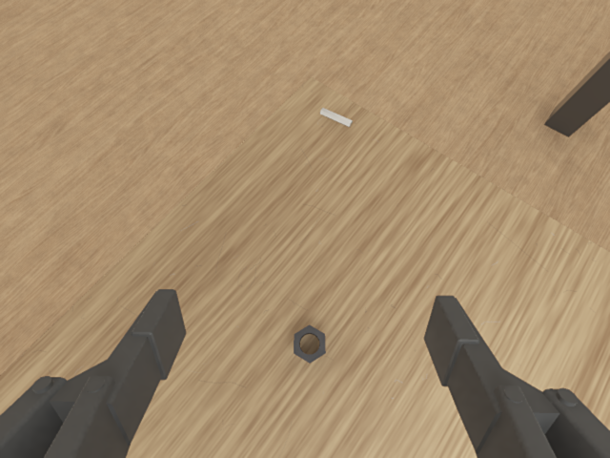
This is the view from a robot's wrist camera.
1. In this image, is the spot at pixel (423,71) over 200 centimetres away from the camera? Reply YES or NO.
NO
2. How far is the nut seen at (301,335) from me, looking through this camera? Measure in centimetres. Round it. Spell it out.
twenty-six centimetres
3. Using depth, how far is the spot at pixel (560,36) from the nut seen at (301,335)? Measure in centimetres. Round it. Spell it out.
two hundred ten centimetres
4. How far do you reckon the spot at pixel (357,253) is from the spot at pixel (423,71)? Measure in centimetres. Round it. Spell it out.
one hundred fifty-three centimetres
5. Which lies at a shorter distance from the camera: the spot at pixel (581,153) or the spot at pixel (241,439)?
the spot at pixel (241,439)
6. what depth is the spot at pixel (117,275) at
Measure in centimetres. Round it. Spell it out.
thirty centimetres
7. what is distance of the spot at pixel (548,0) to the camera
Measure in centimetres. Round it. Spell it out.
one hundred sixty-eight centimetres
